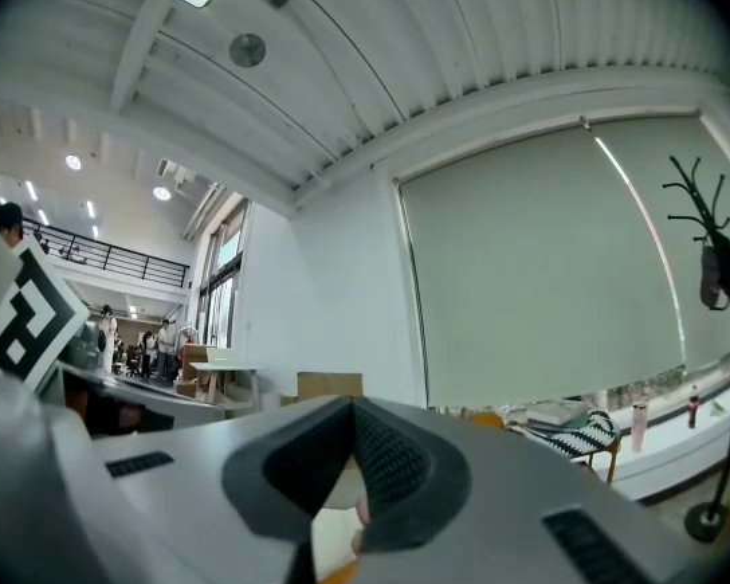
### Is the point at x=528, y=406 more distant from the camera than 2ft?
Yes

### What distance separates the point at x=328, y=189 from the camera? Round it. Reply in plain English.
I'd say 6ft.

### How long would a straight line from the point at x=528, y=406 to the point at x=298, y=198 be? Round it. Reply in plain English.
About 9ft, straight-line.

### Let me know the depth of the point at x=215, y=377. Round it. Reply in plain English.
It's roughly 4ft from the lens.

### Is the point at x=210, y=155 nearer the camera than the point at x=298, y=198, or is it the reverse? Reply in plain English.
Looks like the point at x=210, y=155.

